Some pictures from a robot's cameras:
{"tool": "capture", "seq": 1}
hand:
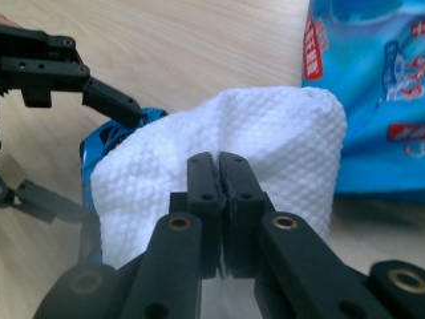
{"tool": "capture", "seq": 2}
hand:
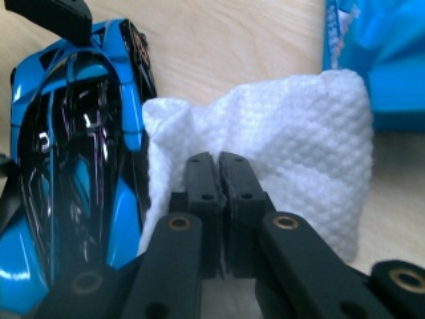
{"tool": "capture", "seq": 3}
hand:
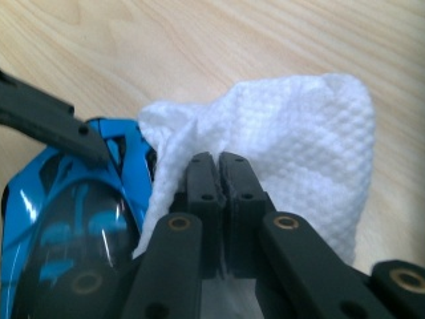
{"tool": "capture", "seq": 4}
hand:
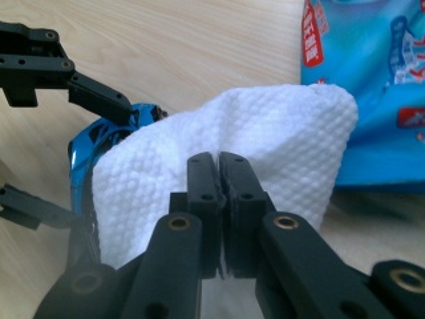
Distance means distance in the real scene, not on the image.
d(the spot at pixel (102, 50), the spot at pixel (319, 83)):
21.4 centimetres
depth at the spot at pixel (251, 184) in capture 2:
7.3 centimetres
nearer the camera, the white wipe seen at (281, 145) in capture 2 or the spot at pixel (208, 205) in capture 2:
the spot at pixel (208, 205) in capture 2
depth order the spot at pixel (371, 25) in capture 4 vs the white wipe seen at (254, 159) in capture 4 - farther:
the spot at pixel (371, 25) in capture 4
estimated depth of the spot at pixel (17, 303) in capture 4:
16.1 centimetres
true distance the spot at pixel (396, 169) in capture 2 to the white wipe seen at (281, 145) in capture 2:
4.9 centimetres
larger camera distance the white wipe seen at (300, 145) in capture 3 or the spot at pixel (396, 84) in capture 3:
the spot at pixel (396, 84) in capture 3
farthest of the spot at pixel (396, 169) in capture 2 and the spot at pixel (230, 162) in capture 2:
the spot at pixel (396, 169) in capture 2
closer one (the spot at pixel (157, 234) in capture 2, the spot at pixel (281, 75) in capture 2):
the spot at pixel (157, 234) in capture 2
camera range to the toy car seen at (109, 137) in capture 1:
19.8 centimetres
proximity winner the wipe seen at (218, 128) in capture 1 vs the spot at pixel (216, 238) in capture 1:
the spot at pixel (216, 238) in capture 1
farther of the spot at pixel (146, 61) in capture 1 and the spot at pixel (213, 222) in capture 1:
the spot at pixel (146, 61) in capture 1
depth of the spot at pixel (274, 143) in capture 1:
8.8 centimetres
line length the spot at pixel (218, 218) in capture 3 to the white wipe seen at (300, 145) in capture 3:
3.6 centimetres
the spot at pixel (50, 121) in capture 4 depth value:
24.0 centimetres
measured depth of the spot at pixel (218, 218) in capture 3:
6.6 centimetres
